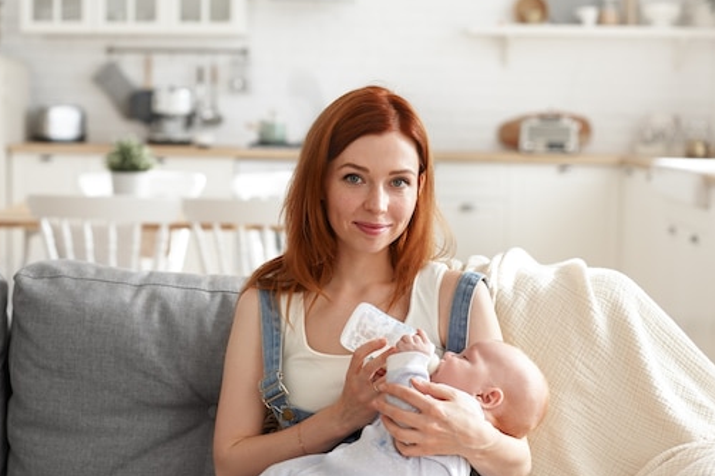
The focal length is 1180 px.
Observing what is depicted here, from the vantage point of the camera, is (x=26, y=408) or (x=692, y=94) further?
(x=692, y=94)

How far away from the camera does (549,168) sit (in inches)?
245

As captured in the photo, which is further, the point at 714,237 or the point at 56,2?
the point at 56,2

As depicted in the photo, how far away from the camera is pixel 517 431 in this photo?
186cm

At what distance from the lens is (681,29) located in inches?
253

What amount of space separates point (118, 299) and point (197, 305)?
0.14 m

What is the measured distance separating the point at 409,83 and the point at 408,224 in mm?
4779

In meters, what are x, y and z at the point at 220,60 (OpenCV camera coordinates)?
(-0.79, -1.02, 6.82)

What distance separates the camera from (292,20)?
22.2 ft

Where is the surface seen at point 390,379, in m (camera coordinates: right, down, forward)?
(0.05, 0.21, 1.75)

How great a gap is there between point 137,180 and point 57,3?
2.64m

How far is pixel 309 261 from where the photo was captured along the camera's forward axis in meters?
2.02

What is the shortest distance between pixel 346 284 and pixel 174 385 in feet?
1.17

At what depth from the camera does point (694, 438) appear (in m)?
1.93

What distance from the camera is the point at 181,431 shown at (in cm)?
209

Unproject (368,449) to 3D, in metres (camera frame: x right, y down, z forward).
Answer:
(0.02, 0.32, 1.76)

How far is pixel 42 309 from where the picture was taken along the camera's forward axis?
2103 mm

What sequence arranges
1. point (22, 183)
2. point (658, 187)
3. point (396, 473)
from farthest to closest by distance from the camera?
point (22, 183), point (658, 187), point (396, 473)

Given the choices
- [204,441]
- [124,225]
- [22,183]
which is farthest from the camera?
[22,183]

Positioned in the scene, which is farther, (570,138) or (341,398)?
(570,138)

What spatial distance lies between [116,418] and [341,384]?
1.40ft

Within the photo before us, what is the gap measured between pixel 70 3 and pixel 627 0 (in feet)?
10.2

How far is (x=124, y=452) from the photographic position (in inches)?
81.4
